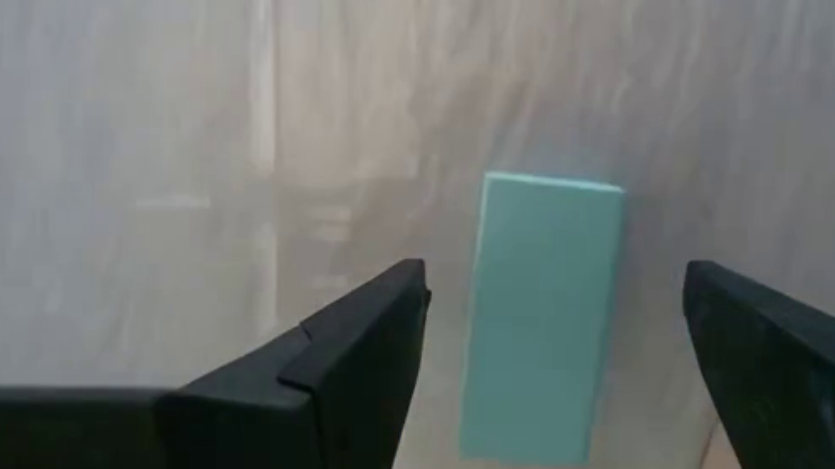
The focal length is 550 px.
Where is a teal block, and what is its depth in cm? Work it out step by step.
Location: (550, 222)
Endpoints: (470, 313), (607, 329)
Size in pixels = √((607 - 470)² + (329 - 313)²) = 138 px
Physical size ≈ 3.0 cm
Depth = focal length · physical size / size in pixels = 550 · 3.0 / 138 = 12.0 cm
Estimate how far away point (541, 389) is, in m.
0.120
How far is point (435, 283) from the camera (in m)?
0.124
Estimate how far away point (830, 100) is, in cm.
12.3
